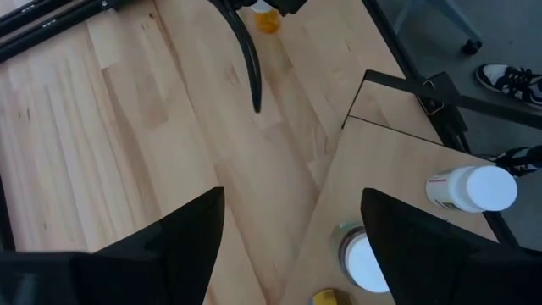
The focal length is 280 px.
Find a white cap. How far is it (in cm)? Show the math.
Position in the image: (492, 186)
Edge pixels: (491, 165), (491, 210)
Span in the image = 210 − 165 = 45 px
Physical span ≈ 4.3 cm
Distance from the camera = focal length × physical span ÷ span in the image = 280 × 4.3 ÷ 45 = 26.8 cm
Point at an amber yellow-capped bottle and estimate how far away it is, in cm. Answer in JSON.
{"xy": [266, 13], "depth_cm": 43.2}
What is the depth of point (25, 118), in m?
0.517
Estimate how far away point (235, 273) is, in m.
0.417
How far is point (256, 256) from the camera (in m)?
0.417
